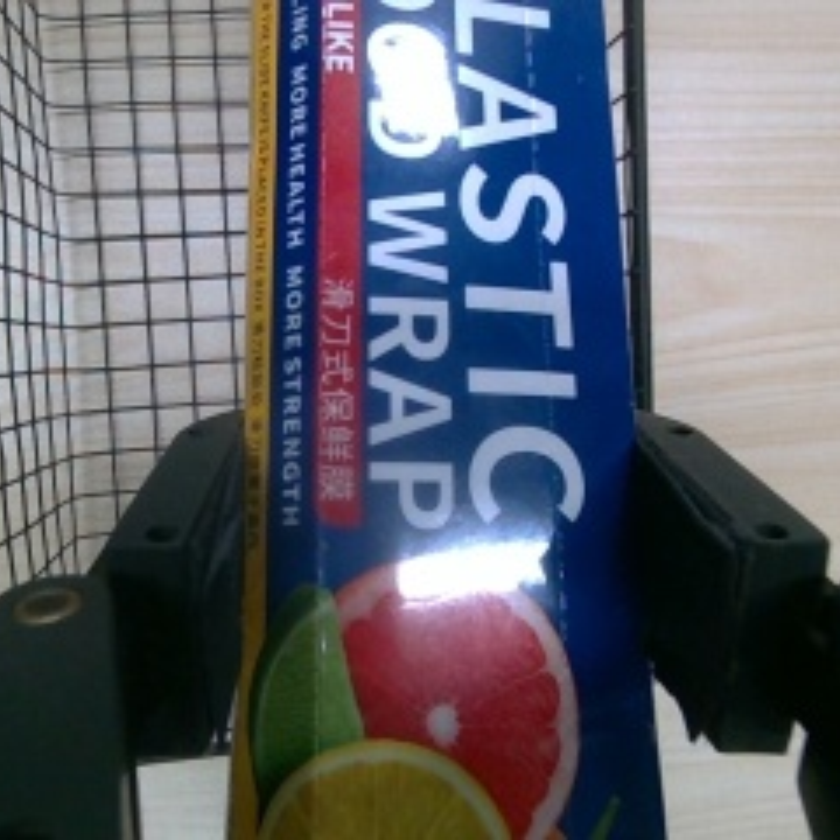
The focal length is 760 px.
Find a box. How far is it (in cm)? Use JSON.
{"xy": [446, 712], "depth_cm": 7.6}
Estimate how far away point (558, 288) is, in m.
0.090
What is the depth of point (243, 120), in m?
0.230
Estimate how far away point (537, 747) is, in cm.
7.6
